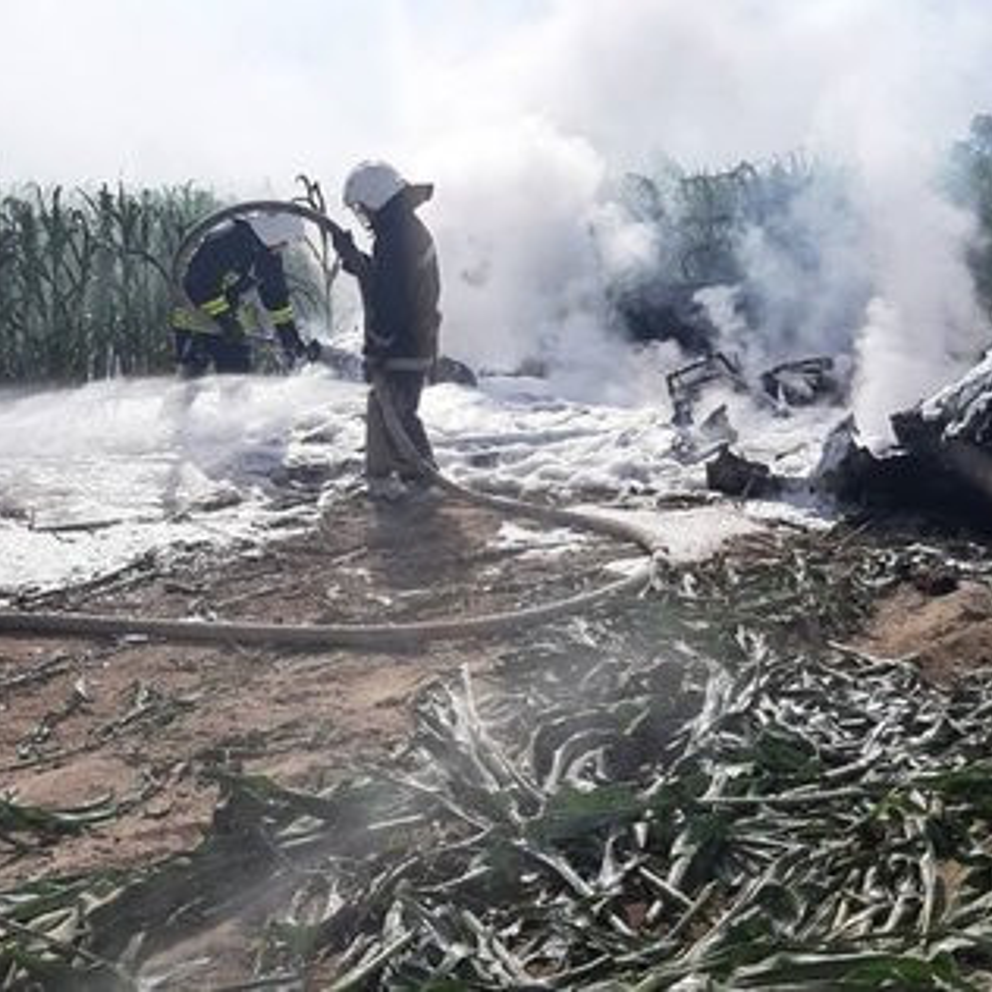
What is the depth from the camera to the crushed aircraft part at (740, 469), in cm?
842.2
